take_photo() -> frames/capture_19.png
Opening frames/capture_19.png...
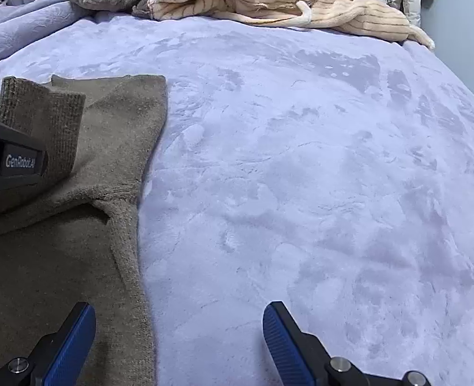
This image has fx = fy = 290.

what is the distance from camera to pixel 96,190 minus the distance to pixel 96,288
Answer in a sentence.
The depth of pixel 96,190 minus the depth of pixel 96,288 comes out to 0.026 m.
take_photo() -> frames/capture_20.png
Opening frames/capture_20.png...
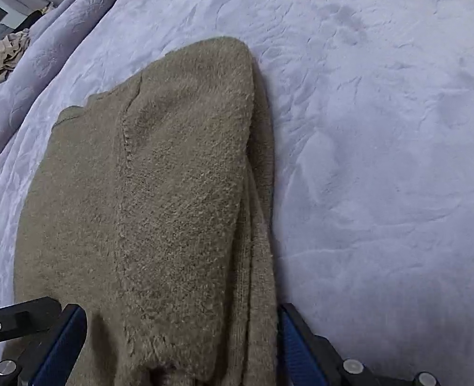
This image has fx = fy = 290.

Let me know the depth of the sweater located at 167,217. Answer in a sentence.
The range from the camera to the sweater located at 167,217 is 0.106 m.
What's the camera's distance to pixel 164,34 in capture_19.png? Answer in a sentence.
The distance from the camera to pixel 164,34 in capture_19.png is 0.382 m.
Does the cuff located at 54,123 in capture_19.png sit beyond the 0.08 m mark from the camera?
Yes.
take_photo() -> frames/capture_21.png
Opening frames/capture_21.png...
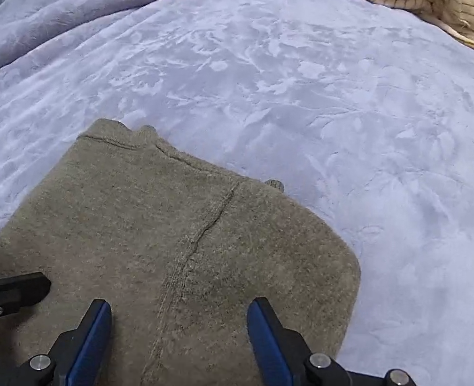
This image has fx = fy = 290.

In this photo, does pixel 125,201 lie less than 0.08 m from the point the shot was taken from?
No.
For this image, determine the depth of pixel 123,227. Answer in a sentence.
Pixel 123,227 appears at a camera distance of 0.147 m.
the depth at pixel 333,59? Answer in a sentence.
From the lens, pixel 333,59 is about 0.281 m away.
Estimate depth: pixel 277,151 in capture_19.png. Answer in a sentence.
Relative to the camera, pixel 277,151 in capture_19.png sits at a depth of 0.240 m.
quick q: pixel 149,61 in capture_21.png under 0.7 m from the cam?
Yes.
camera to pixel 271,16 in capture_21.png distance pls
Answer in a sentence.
The depth of pixel 271,16 in capture_21.png is 0.343 m.
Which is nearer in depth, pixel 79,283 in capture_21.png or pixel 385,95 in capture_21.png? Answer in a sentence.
The nearer to the camera, of pixel 79,283 in capture_21.png and pixel 385,95 in capture_21.png, is pixel 79,283 in capture_21.png.
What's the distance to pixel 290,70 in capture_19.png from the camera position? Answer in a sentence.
Pixel 290,70 in capture_19.png is at a depth of 0.335 m.
